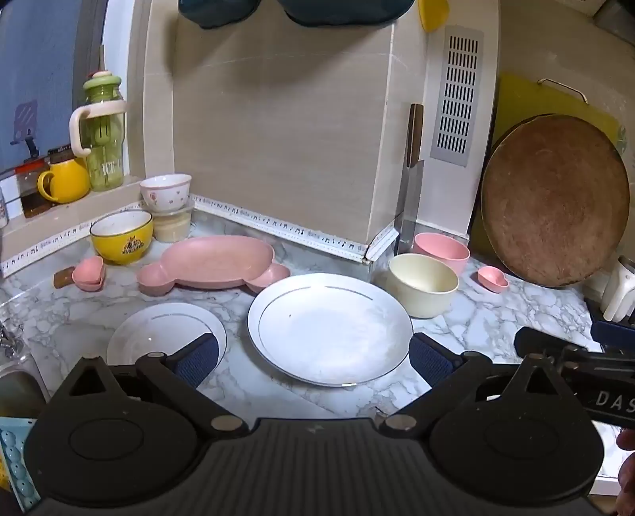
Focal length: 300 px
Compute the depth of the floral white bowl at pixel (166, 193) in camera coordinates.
507 mm.

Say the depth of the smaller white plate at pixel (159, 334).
341 mm.

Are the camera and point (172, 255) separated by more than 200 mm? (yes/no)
Yes.

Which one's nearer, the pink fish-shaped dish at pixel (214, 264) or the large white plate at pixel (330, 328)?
The large white plate.

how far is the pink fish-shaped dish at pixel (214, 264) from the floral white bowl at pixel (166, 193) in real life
174 mm.

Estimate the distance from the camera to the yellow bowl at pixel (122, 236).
429 mm.

